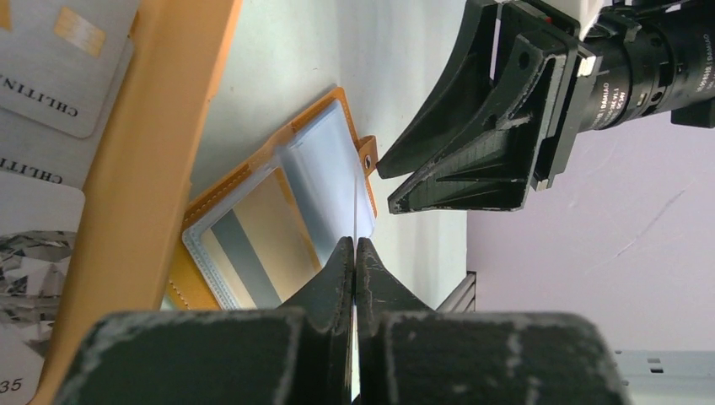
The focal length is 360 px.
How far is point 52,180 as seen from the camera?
0.312ft

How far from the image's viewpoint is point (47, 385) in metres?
0.092

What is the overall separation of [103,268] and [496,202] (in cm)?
19.6

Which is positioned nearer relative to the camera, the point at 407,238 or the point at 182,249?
the point at 182,249

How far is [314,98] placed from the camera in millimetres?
214

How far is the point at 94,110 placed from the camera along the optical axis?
0.337ft

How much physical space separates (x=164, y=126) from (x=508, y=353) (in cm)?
10.3

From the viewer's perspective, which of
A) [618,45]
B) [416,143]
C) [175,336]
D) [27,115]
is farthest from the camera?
[416,143]

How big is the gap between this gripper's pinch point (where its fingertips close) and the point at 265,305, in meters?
0.052

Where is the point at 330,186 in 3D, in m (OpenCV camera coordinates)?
(-0.017, -0.010, 0.208)

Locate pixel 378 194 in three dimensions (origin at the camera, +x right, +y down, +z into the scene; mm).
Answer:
(15, -7, 297)

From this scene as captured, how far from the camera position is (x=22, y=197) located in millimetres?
87

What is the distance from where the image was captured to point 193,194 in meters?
0.143

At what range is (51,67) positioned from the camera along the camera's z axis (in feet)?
0.306

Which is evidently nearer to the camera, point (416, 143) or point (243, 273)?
point (243, 273)

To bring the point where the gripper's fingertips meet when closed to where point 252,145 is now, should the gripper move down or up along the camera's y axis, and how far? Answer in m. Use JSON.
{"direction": "up", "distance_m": 0.045}

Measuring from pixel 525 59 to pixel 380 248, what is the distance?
0.183 meters

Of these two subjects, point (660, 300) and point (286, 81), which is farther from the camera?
point (660, 300)

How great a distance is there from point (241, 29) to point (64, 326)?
0.133 m

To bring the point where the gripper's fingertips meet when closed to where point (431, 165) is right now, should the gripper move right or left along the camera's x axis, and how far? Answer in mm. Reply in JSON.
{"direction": "right", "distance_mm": 42}

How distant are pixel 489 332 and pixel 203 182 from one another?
139mm

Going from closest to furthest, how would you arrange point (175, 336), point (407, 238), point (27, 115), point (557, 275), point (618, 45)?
point (175, 336)
point (27, 115)
point (618, 45)
point (407, 238)
point (557, 275)

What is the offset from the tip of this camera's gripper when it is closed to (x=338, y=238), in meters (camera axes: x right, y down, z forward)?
(-0.011, 0.003, 0.069)

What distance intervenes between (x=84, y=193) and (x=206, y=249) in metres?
0.044

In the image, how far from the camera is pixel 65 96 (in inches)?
3.79

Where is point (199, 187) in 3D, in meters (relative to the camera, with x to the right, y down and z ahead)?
(-0.064, -0.006, 0.145)

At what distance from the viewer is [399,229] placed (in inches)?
13.39
